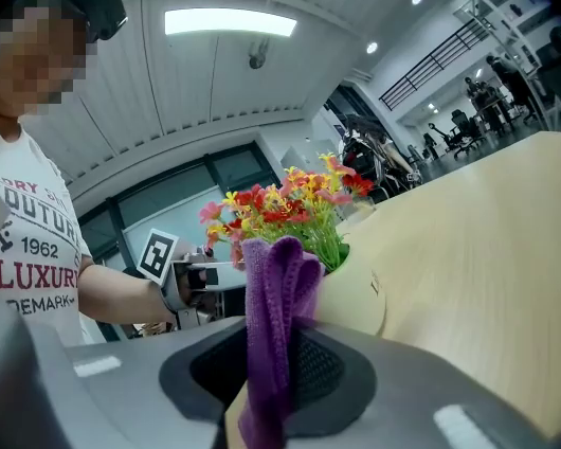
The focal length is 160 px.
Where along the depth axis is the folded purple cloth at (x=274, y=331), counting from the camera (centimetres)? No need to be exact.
Close to 7 centimetres.
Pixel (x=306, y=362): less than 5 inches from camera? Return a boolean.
True
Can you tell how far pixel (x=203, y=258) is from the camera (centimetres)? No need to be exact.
Close to 21 centimetres.
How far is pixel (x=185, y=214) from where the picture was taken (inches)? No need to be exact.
It's 89 inches away.
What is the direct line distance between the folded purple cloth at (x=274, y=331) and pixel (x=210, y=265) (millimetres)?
Approximately 127 millimetres.
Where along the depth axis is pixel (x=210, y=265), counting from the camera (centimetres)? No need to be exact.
I'd estimate 17 centimetres.
